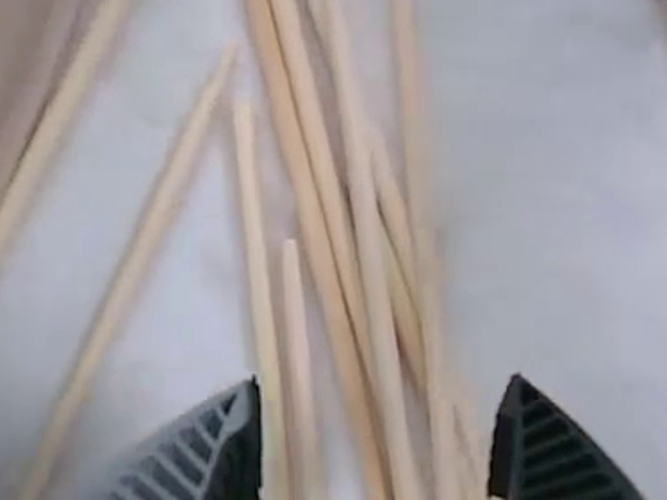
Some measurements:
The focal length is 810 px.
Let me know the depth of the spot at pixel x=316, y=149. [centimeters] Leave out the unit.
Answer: 16.4
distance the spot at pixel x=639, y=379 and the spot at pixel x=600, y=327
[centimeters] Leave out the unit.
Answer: 1.3
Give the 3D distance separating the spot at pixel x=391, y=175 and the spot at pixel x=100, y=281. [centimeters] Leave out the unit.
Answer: 6.8
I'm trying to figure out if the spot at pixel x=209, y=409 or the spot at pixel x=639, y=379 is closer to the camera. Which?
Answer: spot at pixel x=209, y=409
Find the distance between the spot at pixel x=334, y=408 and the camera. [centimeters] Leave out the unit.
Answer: 17.7
